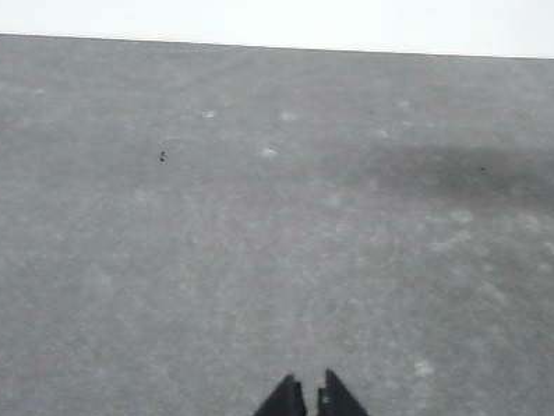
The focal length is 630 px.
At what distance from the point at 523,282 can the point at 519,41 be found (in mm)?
452

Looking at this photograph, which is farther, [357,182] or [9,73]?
[9,73]

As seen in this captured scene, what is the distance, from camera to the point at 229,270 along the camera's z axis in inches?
13.65

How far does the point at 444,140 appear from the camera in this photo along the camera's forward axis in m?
0.51

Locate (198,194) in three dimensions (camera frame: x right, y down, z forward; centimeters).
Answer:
(-5.1, -0.9, 41.8)

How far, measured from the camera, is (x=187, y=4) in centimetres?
68.5

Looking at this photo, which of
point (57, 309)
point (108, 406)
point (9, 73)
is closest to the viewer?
point (108, 406)

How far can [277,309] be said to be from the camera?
0.32 meters

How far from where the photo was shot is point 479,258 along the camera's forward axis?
1.201 feet

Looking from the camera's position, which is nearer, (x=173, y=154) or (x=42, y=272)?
(x=42, y=272)

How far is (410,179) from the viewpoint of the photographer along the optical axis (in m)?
0.45

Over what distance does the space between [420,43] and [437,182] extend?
313 millimetres

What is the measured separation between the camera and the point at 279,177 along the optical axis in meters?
0.44

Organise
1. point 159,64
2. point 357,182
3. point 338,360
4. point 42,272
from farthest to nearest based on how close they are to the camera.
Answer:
point 159,64 → point 357,182 → point 42,272 → point 338,360

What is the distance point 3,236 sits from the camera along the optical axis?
1.205 ft

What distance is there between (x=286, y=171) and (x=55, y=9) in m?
0.37

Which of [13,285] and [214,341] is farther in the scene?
[13,285]

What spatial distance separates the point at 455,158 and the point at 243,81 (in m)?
0.23

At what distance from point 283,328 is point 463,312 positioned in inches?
3.75

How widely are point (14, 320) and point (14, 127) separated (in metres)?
0.23

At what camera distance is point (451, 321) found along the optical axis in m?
0.32

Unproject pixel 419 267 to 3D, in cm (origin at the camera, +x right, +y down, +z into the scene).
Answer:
(8.1, 3.4, 35.7)

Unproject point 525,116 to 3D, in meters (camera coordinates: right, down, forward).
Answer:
(0.223, -0.082, 0.566)
